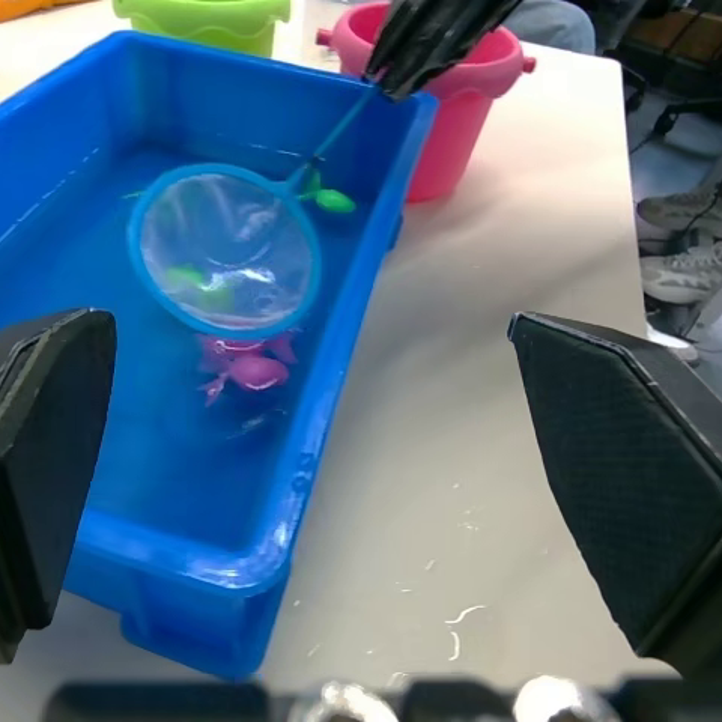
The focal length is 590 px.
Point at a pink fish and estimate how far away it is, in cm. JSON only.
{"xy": [254, 372], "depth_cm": 21.5}
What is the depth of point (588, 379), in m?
0.076
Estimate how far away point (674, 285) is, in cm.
144.2
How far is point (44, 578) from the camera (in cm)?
6.6
